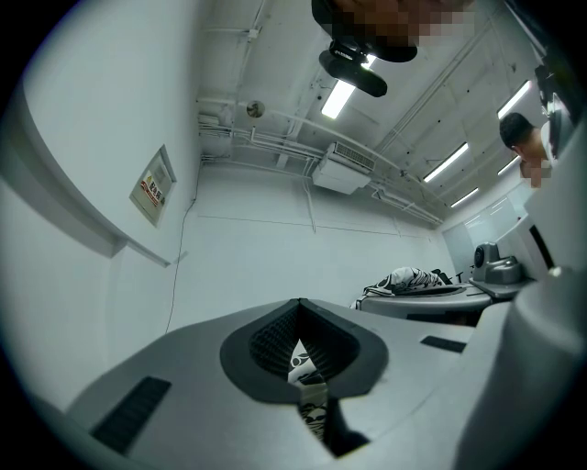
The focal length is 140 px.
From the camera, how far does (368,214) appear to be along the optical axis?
265.9 cm

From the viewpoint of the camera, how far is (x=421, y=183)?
2.259m

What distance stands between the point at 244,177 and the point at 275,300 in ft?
5.663

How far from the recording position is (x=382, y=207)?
3.050m

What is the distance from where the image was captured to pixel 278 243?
1.698m

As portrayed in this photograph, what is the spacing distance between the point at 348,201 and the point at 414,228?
263.6 centimetres

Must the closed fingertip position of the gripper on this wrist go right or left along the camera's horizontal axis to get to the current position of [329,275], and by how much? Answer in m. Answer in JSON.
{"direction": "right", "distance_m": 0.440}

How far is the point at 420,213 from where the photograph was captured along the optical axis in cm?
307.6

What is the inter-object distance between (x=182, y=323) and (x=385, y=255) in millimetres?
3131

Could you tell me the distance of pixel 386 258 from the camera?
2325mm

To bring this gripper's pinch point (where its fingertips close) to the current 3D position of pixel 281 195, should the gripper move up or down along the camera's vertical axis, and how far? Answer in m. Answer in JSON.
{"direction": "up", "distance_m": 0.622}

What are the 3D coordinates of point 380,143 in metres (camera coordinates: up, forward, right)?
(1.588, 1.961, 1.479)

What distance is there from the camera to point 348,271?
1897 mm

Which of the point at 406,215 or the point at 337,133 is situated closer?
the point at 337,133

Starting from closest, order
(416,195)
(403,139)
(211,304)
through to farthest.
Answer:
(211,304) < (403,139) < (416,195)

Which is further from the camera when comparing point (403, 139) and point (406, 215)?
point (406, 215)

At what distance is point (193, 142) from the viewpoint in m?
1.216

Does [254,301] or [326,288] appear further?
[326,288]

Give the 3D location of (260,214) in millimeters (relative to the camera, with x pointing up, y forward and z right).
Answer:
(258, 1777, -457)

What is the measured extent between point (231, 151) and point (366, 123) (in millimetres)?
2048

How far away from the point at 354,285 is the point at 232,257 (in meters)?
1.656

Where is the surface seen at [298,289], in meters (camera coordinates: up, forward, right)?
(-0.646, 1.541, 0.032)

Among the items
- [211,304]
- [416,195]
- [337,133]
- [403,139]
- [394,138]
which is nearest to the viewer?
[211,304]

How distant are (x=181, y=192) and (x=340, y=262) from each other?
2.152 m

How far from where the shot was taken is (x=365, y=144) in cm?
200.5

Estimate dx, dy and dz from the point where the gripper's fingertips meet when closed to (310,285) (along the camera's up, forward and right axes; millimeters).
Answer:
(-566, 1507, 169)

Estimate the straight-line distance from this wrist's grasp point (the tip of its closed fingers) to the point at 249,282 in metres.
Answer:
1.448
